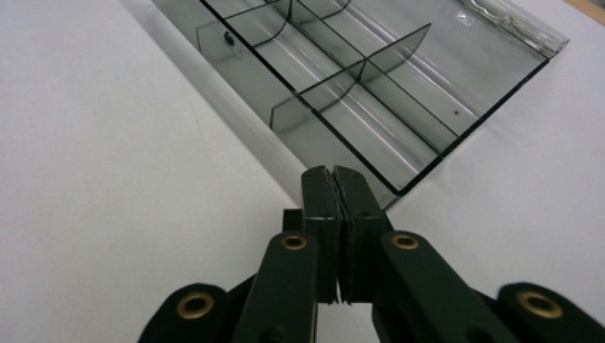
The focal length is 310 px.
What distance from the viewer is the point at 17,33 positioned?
0.163 metres

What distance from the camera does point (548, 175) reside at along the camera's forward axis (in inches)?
6.82

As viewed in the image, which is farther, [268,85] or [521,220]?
[521,220]

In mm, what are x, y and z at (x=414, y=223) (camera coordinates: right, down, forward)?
(52, 24, 144)

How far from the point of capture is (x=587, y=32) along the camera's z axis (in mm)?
262

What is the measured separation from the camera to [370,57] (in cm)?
16.0

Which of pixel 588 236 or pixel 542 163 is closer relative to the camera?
pixel 588 236

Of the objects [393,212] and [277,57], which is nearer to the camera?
[393,212]

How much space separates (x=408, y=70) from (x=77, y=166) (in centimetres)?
18.7

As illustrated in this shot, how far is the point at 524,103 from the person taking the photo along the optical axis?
0.202m

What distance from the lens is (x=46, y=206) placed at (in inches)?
4.76

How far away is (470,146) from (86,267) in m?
0.191

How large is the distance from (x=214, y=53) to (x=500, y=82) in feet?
0.608

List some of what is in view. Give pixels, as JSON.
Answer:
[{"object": "clear plastic compartment box", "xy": [371, 92]}]

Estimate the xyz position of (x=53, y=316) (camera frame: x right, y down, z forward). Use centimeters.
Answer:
(-8.4, 4.9, 10.4)

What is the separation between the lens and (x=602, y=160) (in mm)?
186

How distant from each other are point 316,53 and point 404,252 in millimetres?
149

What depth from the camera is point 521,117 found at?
19.4 centimetres
